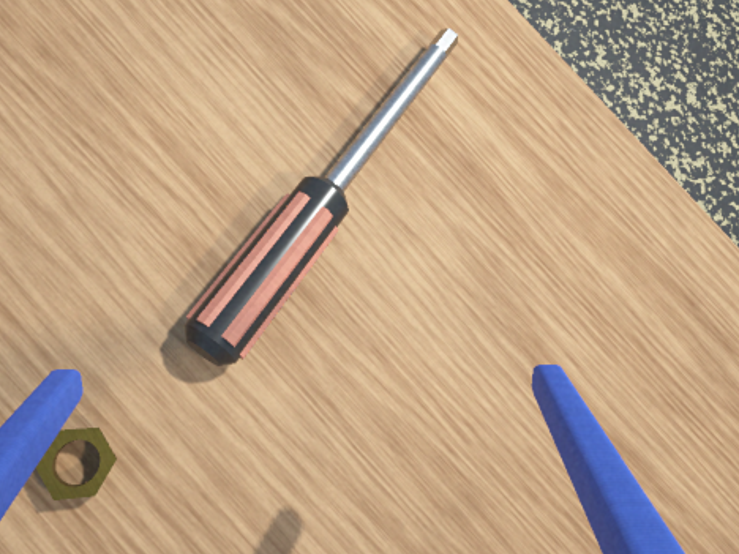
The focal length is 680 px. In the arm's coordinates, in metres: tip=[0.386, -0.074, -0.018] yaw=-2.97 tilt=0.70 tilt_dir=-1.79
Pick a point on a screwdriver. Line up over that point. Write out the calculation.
Screwdriver: at (296, 232)
Going straight down, the gripper lands at: (253, 397)
Offset right in the image ≈ 0.008 m
Offset up in the image ≈ 0.044 m
Image right, in the arm's axes = (cos(yaw), sin(yaw)) = (cos(-2.97), sin(-2.97)) = (-0.985, -0.171)
Image up, in the arm's axes = (-sin(yaw), cos(yaw)) = (0.171, -0.985)
Move = offset right × image right + offset up × image up = 0.008 × (-0.985, -0.171) + 0.044 × (0.171, -0.985) = (0.000, -0.045) m
Goal = tip + move = (0.386, -0.074) + (0.000, -0.045) = (0.386, -0.119) m
Distance to move = √(0.000² + (-0.045)²) = 0.045 m
Lined up before the move (within 0.02 m)? 0.045 ≥ 0.02, so no
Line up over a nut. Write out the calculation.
Nut: at (86, 488)
Going straight down, the gripper lands at: (253, 397)
Offset right in the image ≈ -0.041 m
Offset up in the image ≈ -0.022 m
Image right, in the arm's axes = (cos(yaw), sin(yaw)) = (cos(-2.97), sin(-2.97)) = (-0.985, -0.171)
Image up, in the arm's axes = (-sin(yaw), cos(yaw)) = (0.171, -0.985)
Move = offset right × image right + offset up × image up = -0.041 × (-0.985, -0.171) + (-0.022) × (0.171, -0.985) = (0.037, 0.029) m
Goal = tip + move = (0.386, -0.074) + (0.037, 0.029) = (0.423, -0.045) m
Distance to move = √(0.037² + 0.029²) = 0.047 m
Lined up before the move (within 0.02 m)? 0.047 ≥ 0.02, so no
